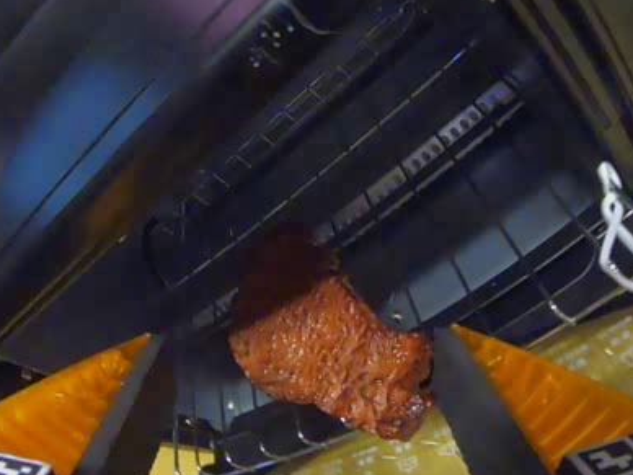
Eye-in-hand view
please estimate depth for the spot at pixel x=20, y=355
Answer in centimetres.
19.5
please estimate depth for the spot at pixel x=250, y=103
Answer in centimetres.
9.7
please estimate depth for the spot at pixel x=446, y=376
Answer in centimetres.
13.6
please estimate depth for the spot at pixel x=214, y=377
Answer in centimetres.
27.6
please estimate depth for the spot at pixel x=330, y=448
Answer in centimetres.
24.6
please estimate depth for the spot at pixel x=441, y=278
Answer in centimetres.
22.3
